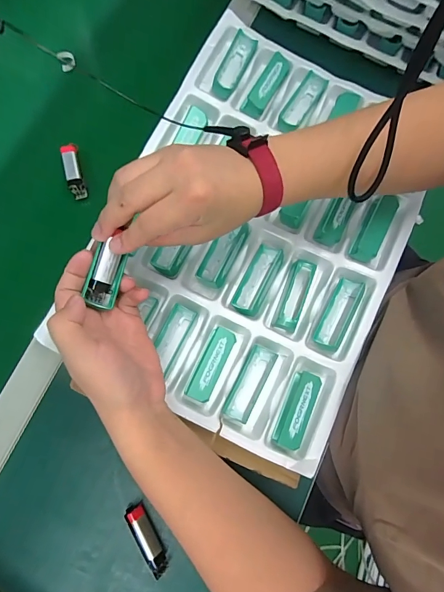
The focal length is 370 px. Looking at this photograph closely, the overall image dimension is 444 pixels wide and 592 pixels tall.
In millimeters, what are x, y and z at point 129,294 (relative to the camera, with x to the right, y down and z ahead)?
(-84, 0, 327)

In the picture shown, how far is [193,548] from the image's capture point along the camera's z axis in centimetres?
28.6

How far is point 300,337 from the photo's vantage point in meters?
0.397

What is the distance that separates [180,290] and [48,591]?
320 millimetres

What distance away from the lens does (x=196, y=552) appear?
286 mm

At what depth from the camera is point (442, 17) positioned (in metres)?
0.227

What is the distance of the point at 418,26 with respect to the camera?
0.470 meters

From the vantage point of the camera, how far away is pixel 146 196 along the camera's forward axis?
275mm

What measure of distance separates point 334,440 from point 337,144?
0.293 m

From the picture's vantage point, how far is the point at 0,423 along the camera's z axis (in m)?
0.361

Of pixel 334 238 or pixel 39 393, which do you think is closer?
pixel 39 393

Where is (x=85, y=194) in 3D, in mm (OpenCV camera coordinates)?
(-166, -120, 448)

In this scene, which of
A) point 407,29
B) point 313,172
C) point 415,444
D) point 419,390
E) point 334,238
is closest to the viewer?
point 415,444

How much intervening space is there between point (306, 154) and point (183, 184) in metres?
0.124

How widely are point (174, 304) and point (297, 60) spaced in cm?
34.8

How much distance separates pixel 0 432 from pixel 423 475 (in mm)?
378

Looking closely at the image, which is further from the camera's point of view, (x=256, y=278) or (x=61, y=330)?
(x=256, y=278)

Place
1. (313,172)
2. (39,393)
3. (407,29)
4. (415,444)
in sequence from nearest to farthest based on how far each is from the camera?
(415,444), (313,172), (39,393), (407,29)

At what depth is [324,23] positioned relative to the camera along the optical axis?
52.4 cm

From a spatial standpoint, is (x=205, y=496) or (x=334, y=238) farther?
(x=334, y=238)

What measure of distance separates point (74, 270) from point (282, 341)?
21.9cm

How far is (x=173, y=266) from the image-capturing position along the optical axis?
403mm

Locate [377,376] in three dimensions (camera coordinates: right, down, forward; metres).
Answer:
(0.150, 0.079, 0.356)
